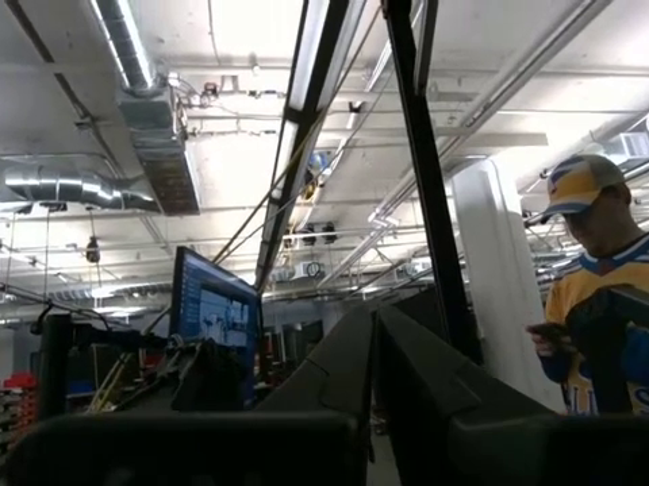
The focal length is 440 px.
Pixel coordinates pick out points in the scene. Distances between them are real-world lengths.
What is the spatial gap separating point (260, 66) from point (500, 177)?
224.0 centimetres

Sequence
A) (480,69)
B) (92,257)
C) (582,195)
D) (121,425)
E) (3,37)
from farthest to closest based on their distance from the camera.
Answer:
(92,257) > (480,69) > (3,37) > (582,195) > (121,425)

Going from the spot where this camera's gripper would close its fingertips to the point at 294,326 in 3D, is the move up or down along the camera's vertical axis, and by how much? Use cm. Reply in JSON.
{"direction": "down", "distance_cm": 94.8}

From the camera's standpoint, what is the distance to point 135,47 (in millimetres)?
2134

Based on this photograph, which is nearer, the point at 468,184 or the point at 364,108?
the point at 364,108

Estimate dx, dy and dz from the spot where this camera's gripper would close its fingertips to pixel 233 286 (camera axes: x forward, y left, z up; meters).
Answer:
(1.128, 0.269, -0.104)

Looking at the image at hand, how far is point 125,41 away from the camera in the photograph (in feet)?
6.790

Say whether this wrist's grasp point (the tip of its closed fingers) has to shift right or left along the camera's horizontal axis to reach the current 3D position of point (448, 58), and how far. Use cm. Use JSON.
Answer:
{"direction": "right", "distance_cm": 80.1}

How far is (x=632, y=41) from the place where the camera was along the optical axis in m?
2.870

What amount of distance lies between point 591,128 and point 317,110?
3093 mm

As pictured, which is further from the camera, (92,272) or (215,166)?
(92,272)

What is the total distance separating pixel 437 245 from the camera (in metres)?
0.706

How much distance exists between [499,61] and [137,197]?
2.870 meters

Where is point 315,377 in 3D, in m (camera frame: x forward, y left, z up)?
(0.069, 0.001, -0.021)

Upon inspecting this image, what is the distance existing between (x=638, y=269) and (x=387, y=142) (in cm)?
285.1

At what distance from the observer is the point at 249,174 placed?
3810 mm

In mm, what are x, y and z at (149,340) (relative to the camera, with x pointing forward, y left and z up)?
(1093, 436, -244)

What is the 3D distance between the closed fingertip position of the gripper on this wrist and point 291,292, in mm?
5252

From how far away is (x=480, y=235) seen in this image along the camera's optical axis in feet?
12.171

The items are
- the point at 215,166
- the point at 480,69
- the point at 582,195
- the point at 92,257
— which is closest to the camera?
the point at 582,195

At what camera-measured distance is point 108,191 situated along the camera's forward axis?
3330mm

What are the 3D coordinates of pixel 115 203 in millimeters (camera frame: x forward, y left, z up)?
(3408, 1615, 308)

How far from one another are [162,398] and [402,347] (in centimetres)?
37.4

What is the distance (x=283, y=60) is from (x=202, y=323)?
2.144m

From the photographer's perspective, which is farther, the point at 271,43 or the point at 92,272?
the point at 92,272

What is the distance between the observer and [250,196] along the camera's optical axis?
4.185 m

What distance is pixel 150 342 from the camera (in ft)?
3.591
